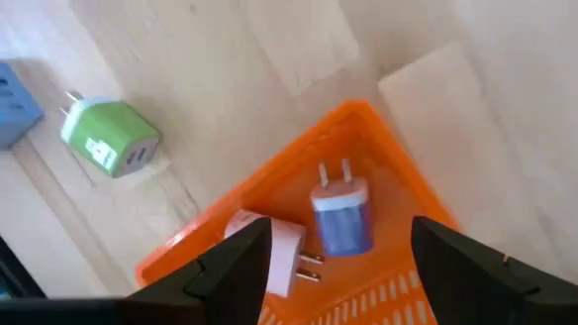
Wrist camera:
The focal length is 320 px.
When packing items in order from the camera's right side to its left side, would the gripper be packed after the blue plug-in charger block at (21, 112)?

no

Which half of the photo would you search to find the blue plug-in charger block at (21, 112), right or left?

left

